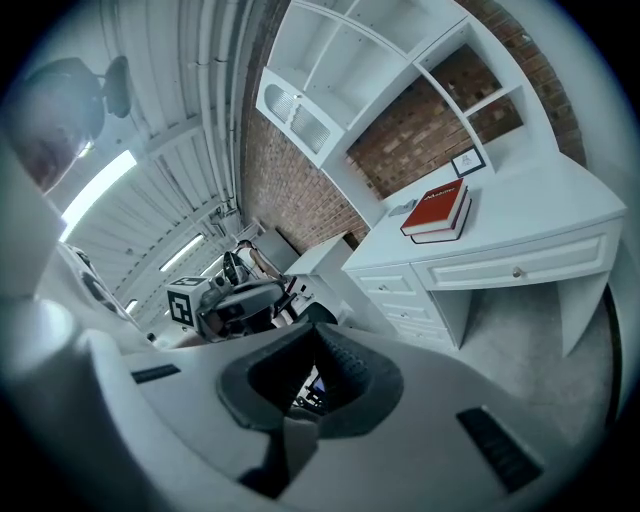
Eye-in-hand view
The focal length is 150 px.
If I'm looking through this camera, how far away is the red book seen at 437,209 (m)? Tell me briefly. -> 0.374 m from the camera.
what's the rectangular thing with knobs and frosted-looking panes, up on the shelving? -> cabinet doors
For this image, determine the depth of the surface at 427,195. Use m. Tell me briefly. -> Close to 0.495 m.
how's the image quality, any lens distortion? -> strong fisheye distortion, dark corners
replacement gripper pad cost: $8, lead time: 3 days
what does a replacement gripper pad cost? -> $8
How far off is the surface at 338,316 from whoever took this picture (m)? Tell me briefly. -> Close to 1.713 m.
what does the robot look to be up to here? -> probably handling items at a desk
